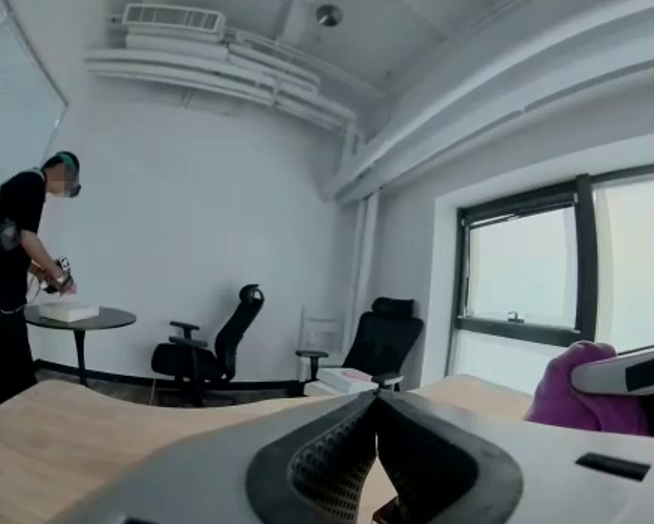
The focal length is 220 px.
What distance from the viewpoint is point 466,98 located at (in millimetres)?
911

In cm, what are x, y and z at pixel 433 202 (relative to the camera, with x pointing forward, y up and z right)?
(150.7, 44.3, 75.4)

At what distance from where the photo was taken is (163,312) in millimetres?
1702

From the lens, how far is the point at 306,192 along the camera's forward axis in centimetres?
225.7

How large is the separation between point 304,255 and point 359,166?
96.2 cm

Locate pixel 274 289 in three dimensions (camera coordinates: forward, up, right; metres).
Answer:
(2.060, -0.246, -0.477)

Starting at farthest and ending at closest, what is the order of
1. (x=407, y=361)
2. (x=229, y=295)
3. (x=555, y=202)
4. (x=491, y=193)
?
(x=229, y=295) > (x=407, y=361) > (x=491, y=193) > (x=555, y=202)

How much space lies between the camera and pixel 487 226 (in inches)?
53.34

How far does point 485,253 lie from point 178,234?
7.871 ft

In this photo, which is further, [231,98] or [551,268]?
[231,98]

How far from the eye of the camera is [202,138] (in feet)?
6.369

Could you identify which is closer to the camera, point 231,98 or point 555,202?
point 555,202

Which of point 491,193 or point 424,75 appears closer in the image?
point 491,193

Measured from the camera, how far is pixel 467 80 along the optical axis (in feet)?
2.374

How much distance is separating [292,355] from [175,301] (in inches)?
44.08

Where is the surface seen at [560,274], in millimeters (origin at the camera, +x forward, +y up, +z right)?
(848, -44, 1262)

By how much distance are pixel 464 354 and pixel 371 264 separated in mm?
1144

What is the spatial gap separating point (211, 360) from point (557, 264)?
2.400 m

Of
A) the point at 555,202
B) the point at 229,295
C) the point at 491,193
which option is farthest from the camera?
the point at 229,295

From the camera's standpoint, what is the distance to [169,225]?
1789mm

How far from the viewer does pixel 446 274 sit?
145.8cm

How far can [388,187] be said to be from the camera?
1.974 metres

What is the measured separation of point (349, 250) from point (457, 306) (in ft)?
4.036
